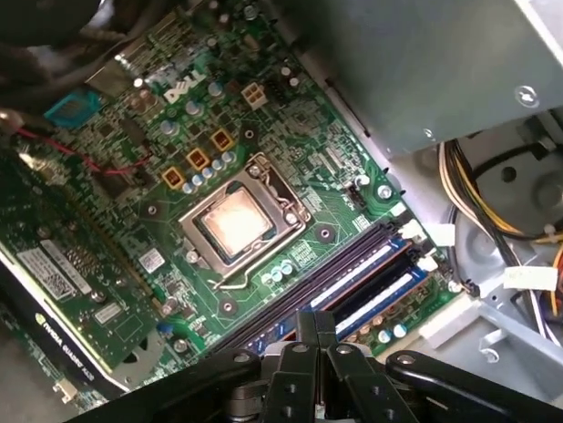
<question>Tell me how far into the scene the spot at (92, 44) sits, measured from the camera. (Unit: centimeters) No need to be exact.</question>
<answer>~15 cm.</answer>
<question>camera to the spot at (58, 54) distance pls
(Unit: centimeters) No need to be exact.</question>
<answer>~14 cm.</answer>
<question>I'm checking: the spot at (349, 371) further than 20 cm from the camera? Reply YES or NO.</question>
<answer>NO.</answer>
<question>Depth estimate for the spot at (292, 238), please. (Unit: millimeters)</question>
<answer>~214 mm.</answer>
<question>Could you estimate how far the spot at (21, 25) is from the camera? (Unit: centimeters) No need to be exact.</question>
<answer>~12 cm.</answer>
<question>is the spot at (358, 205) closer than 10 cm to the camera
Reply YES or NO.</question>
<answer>NO.</answer>
